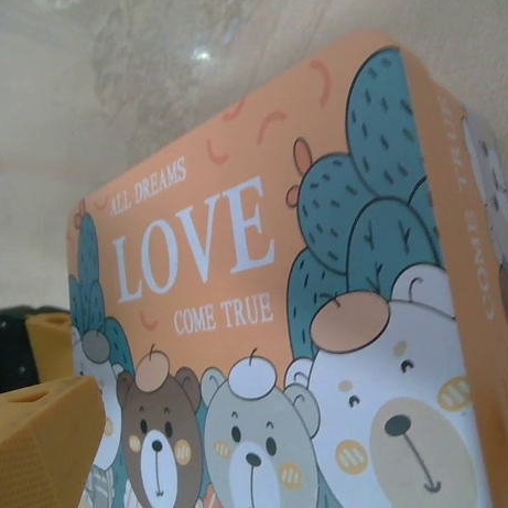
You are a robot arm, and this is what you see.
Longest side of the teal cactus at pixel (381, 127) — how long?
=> It measures roughly 1.2 in.
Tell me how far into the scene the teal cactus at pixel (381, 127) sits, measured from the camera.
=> Depth: 3.7 in.
